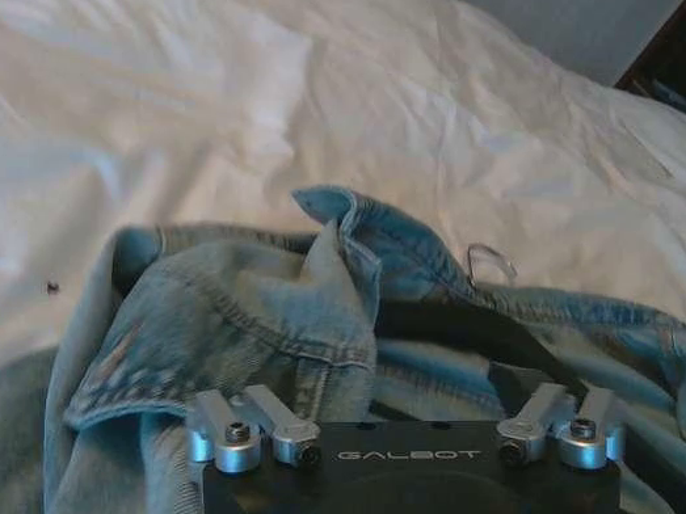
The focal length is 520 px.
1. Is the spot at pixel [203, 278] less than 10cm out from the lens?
no
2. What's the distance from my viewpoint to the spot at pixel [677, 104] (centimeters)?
Depth: 203.7cm.
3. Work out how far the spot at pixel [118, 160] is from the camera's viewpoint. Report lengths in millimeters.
Looks like 358mm.
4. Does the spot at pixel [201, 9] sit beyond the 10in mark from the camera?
yes
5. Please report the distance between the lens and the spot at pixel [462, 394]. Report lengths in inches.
Around 14.0in.
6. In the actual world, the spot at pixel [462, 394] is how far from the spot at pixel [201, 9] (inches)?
They're about 18.6in apart.
